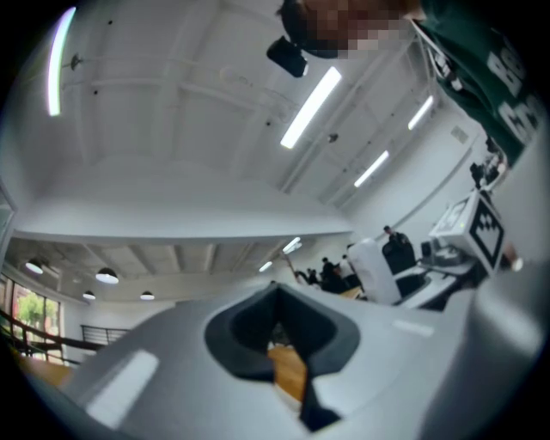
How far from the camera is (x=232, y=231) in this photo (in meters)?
1.872

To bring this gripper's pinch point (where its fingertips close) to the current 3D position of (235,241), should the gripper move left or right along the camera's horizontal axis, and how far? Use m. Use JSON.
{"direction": "left", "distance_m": 0.635}

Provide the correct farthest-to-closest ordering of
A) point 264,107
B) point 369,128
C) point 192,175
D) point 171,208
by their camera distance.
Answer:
point 369,128 > point 192,175 > point 264,107 > point 171,208

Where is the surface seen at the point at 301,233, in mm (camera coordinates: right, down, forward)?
(546, 281, 2691)

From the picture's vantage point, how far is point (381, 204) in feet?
12.435

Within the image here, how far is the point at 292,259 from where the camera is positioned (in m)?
6.821

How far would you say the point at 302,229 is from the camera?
2779mm

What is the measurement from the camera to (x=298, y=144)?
262.7 centimetres

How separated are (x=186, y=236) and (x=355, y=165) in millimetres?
4443

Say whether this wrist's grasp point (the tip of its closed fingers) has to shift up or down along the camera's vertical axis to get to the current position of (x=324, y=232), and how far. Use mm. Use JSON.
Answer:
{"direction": "down", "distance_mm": 266}

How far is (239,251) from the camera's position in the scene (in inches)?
211.67

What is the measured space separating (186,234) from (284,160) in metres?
2.520

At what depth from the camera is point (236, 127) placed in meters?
2.002

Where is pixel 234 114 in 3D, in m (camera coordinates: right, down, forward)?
(-0.703, -1.805, 1.804)

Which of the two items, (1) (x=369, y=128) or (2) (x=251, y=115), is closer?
(2) (x=251, y=115)

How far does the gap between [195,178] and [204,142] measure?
69.5 cm

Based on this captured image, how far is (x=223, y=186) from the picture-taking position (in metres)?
2.362

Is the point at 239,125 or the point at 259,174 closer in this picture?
the point at 239,125

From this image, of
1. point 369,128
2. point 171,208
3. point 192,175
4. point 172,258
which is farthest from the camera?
point 172,258

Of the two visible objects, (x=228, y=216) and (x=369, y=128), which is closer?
(x=228, y=216)

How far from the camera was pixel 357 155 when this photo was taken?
328.8cm

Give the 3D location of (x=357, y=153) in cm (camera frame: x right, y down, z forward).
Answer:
(240.1, -196.4, 320.0)

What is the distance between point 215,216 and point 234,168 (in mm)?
1278

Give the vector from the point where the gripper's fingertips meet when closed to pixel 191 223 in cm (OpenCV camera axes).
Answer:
(-115.7, -0.1, 148.3)

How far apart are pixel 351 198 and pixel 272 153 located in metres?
3.439

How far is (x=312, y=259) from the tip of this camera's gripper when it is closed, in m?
6.492

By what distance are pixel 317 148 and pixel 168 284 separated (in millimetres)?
7537
